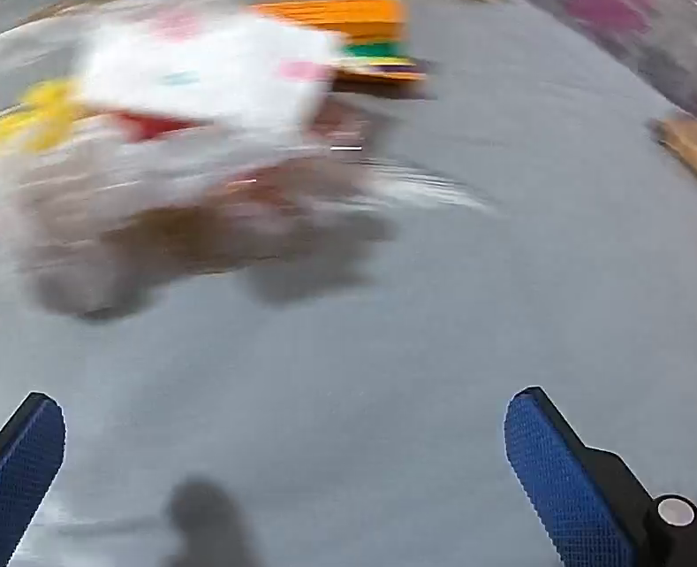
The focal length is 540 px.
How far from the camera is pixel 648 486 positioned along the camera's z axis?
0.166m

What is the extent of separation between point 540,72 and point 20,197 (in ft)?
1.204

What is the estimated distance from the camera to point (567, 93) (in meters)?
0.361

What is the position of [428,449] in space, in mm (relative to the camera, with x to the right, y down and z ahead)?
(26, 52, 166)

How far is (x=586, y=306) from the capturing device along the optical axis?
22.0cm

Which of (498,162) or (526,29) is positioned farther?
(526,29)

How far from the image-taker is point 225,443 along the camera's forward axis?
155mm

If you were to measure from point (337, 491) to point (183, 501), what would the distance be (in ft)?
0.146

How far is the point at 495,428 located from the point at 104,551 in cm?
12.7

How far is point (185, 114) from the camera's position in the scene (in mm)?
191

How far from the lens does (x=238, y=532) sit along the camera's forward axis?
0.454 ft

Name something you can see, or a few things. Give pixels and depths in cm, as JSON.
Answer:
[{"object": "table", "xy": [374, 350], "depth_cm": 18.7}]

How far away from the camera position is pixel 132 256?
195 mm

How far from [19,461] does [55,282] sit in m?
0.111

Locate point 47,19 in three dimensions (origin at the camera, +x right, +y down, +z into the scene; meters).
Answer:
(-0.211, -0.186, 0.309)

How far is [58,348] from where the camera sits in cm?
16.3

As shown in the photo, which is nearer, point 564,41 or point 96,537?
point 96,537

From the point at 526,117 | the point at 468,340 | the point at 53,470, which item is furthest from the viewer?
the point at 526,117
